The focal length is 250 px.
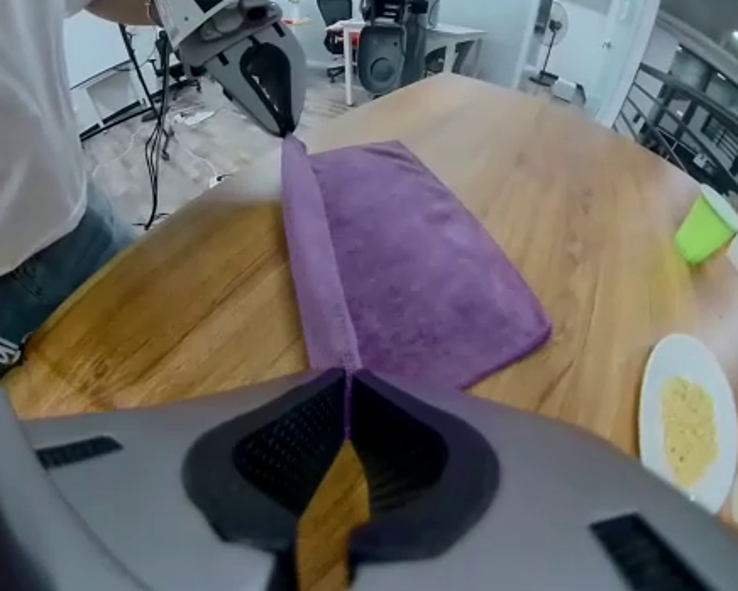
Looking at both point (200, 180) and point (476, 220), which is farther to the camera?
point (200, 180)

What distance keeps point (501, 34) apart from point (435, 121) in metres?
2.637

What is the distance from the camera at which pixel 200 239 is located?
0.669 ft

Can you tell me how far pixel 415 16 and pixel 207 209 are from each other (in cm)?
178.4

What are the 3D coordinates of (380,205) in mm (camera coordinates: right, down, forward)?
(11, -81, 222)

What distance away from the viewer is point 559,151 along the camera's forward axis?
292mm

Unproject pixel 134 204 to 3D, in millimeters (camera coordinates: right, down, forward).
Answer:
(-1608, -554, 1268)

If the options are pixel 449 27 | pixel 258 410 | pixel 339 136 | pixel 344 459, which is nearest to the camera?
pixel 258 410

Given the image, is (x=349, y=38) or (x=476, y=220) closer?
(x=476, y=220)

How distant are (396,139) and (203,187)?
5.186 feet

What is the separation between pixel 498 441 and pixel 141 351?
0.219 metres

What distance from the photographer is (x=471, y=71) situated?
5.775ft

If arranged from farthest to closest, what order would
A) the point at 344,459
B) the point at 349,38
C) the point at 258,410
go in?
the point at 349,38 → the point at 344,459 → the point at 258,410

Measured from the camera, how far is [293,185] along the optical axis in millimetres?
204

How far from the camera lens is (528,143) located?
300 mm

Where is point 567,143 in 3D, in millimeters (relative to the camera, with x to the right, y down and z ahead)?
(332, -230, 310)

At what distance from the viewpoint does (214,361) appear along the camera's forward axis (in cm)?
15.3

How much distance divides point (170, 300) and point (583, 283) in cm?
33.8

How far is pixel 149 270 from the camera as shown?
0.186m

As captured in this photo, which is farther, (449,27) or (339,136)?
(449,27)

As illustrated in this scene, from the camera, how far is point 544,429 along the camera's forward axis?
60mm

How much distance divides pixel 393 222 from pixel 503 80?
9.407 ft

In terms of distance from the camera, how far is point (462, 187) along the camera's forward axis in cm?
24.1
